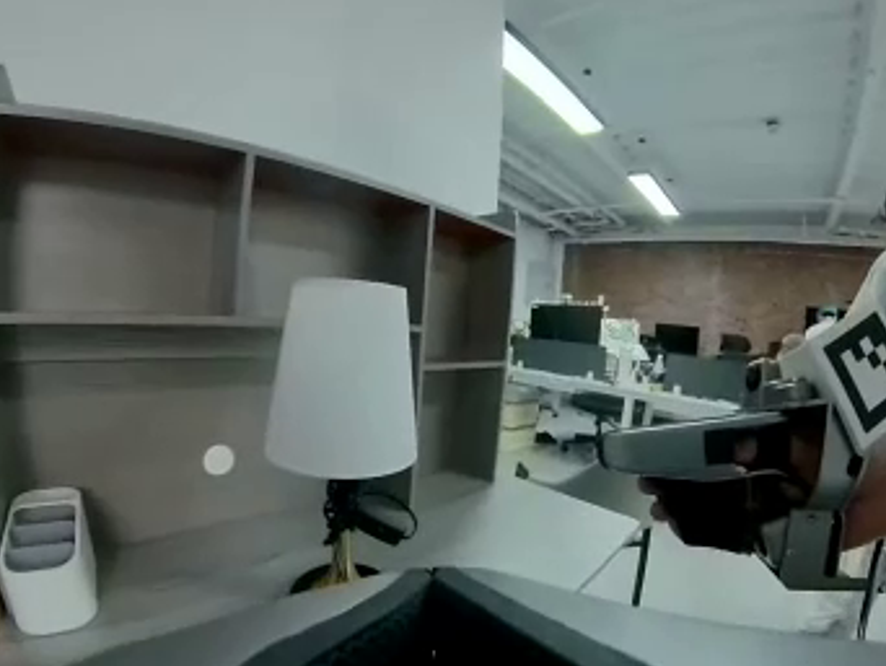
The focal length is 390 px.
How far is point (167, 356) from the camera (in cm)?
50.6
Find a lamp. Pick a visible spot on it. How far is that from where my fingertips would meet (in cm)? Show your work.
Where the fingertips would meet: at (446, 567), depth ~ 11.0 cm
Lamp: at (343, 402), depth ~ 34.3 cm
Forward = object depth - fingertip depth = 34.3 - 11.0 = 23.3 cm
Right of the fingertips ~ -7.6 cm
Down from the fingertips ~ -4.0 cm
Distance = sqrt(forward**2 + right**2 + down**2) = sqrt(23.3**2 + (-7.6)**2 + (-4.0)**2) = 24.8 cm
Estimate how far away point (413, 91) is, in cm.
71.8
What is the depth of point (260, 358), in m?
0.61
